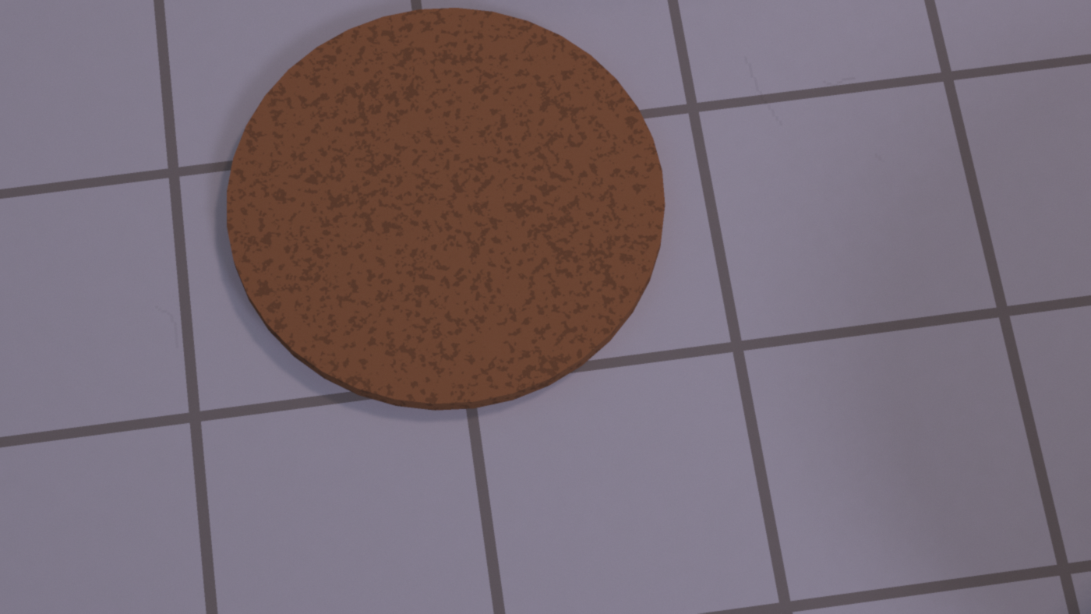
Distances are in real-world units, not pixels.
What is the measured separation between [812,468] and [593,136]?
8.9cm

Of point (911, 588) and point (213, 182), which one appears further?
point (213, 182)

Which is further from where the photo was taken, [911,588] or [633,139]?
[633,139]

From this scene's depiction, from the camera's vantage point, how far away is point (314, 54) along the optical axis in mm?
520

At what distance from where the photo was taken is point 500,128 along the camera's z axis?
0.513 metres

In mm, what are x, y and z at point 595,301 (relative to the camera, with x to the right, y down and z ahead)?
(11, -1, 497)

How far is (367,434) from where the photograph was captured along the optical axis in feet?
1.605

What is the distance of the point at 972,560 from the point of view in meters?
0.479

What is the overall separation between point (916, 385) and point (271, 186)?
14.6cm

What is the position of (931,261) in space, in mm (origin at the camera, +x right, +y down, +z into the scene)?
(84, -10, 505)

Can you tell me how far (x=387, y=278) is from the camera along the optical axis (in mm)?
499

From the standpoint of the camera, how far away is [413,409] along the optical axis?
1.613 feet

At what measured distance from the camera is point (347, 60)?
1.706 feet

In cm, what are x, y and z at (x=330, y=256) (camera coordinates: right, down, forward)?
(-4.7, -1.1, 50.1)

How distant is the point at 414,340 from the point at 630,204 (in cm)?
5.7

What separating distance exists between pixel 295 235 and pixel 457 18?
6.4 centimetres

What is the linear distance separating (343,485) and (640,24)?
0.418 feet

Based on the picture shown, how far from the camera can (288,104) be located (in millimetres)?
515

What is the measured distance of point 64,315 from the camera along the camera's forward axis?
0.500m

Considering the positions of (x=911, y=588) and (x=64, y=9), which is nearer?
(x=911, y=588)
